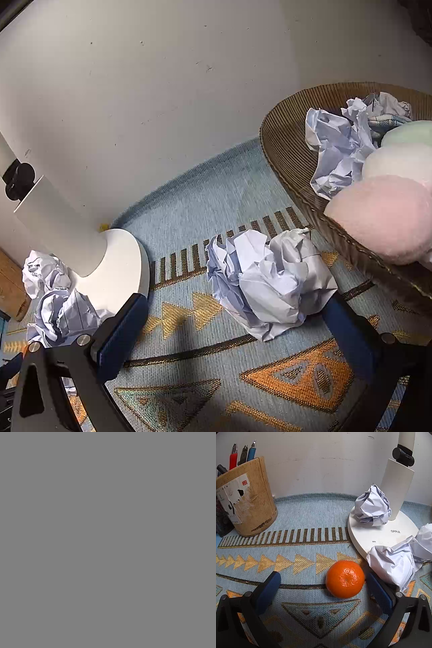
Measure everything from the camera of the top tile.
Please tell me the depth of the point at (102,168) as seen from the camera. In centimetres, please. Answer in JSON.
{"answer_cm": 21.1}
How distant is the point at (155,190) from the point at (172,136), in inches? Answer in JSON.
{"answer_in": 2.8}
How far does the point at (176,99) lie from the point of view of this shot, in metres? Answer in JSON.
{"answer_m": 0.184}
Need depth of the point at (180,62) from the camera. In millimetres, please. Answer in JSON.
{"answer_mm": 158}
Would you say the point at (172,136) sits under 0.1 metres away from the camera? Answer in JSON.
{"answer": false}
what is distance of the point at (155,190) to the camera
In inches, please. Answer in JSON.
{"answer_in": 9.7}
